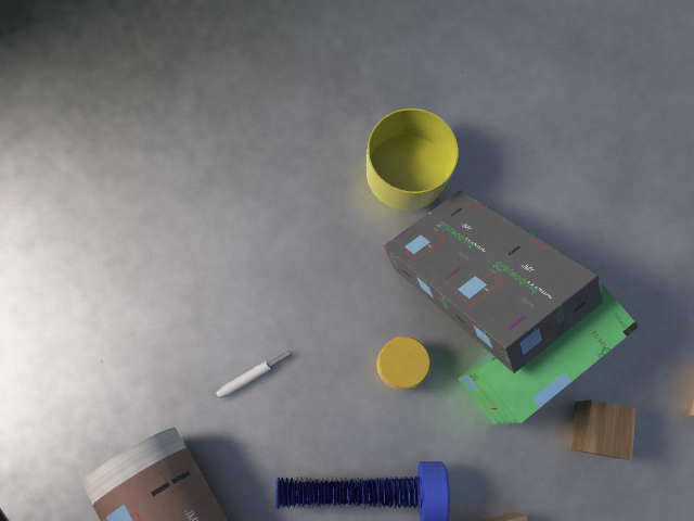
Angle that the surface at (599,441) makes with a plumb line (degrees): 90
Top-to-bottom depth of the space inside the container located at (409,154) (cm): 3.8
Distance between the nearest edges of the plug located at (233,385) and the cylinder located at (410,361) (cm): 5.9
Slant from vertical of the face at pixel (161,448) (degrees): 43
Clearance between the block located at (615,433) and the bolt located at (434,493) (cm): 9.0
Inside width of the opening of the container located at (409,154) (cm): 6.1
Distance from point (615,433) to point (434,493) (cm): 12.4
